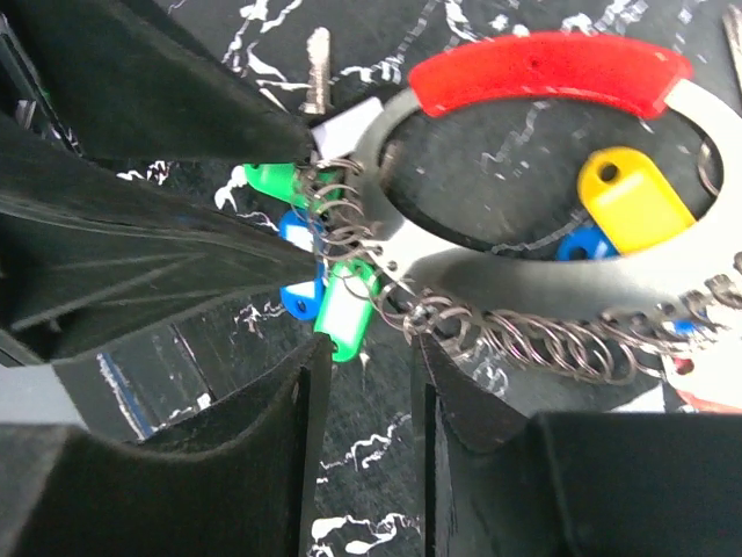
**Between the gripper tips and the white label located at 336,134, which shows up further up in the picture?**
the white label located at 336,134

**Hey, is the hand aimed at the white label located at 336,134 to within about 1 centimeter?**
no

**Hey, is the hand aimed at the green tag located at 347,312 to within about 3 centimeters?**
no

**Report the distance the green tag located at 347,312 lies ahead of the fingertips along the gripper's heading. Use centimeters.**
4.2 centimeters

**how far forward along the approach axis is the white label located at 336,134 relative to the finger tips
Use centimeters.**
8.3 centimeters

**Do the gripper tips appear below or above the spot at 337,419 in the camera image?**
above

